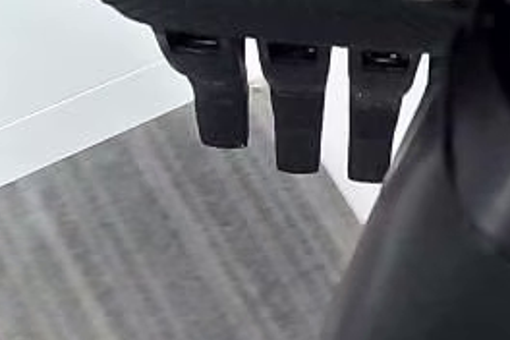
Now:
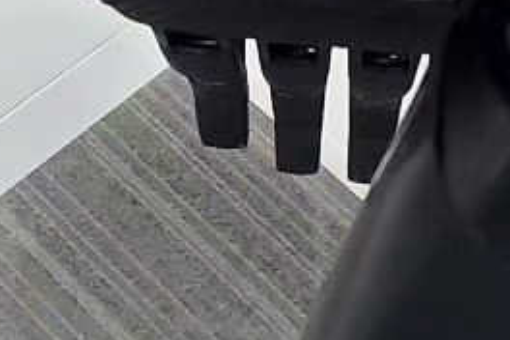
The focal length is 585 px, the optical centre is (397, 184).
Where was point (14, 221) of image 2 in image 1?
[38, 202]
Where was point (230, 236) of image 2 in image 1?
[250, 274]
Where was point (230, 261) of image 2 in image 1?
[245, 302]
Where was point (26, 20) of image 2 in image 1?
[109, 22]
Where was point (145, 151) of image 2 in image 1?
[188, 161]
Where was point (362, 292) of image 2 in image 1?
on the gripper
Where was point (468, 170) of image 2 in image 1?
on the gripper
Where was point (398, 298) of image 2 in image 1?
on the gripper
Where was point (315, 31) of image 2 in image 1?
on the gripper
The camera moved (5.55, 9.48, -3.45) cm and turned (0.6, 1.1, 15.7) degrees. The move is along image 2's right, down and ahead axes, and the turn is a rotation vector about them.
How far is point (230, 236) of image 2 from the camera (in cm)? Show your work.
In image 1: (250, 274)
Lens distortion: small
Without the rotation = (250, 274) rotated by (-0.6, -1.1, -15.7) degrees = (269, 319)
Shift in y = 319 - 236 = 83 px
Pixels from centre = 319 - 184 = 135 px
Depth = (focal length * move down - pixels from centre * move ahead) / shift = (585 * 9.48 - 135 * (-3.45)) / 83 = (5545.8 - (-465.75)) / 83 = 6011.55 / 83 = 72.4 cm
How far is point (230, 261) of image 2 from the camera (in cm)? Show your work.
In image 1: (245, 302)
Lens distortion: small
Without the rotation = (245, 302) rotated by (-0.6, -1.1, -15.7) degrees = (271, 347)
Shift in y = 347 - 261 = 86 px
Pixels from centre = 347 - 184 = 163 px
Depth = (focal length * move down - pixels from centre * move ahead) / shift = (585 * 9.48 - 163 * (-3.45)) / 86 = (5545.8 - (-562.35)) / 86 = 6108.15 / 86 = 71.0 cm
